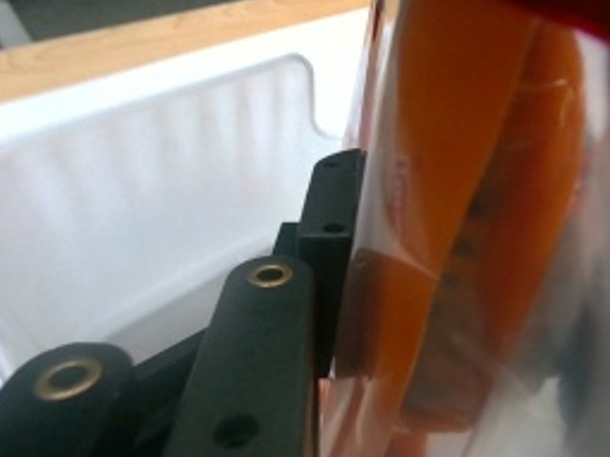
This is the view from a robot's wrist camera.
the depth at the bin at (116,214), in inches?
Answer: 7.2in
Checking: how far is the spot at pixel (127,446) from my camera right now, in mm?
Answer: 62mm
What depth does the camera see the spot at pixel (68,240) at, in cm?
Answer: 17.7cm
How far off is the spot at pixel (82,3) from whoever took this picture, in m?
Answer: 1.551m
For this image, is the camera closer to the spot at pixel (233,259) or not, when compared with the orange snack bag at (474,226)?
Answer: No
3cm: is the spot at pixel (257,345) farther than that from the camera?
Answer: Yes
